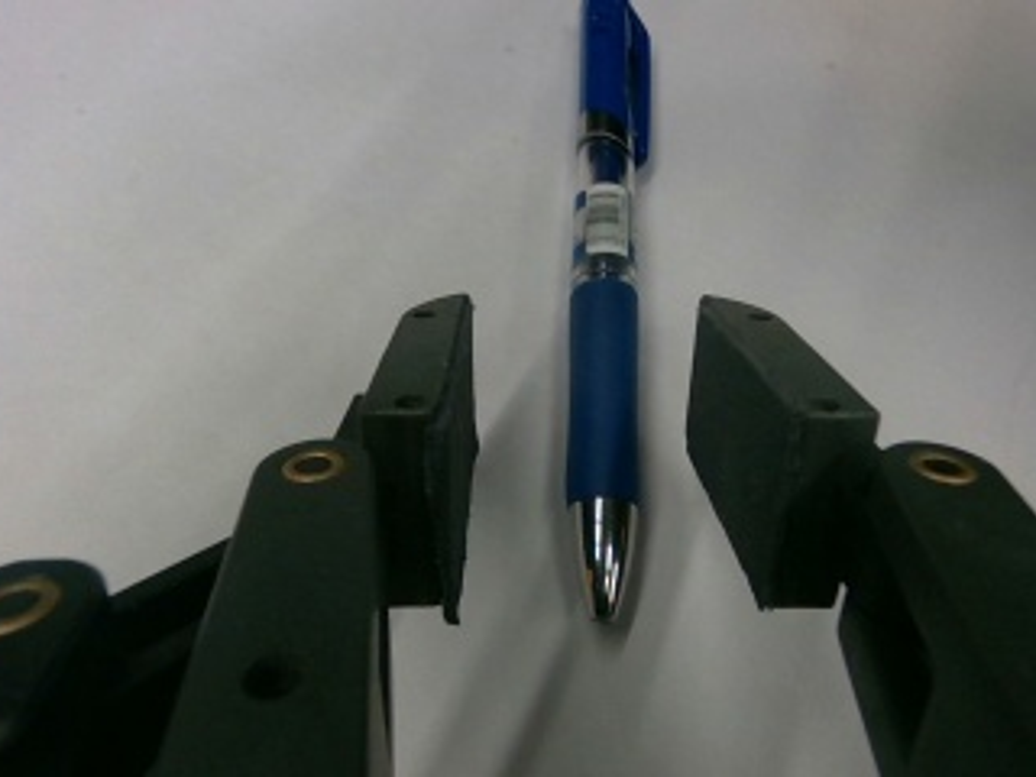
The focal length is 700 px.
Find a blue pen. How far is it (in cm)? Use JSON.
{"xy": [613, 140], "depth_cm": 13.8}
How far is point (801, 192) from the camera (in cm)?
14.7
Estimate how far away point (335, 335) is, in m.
0.122
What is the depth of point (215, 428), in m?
0.112
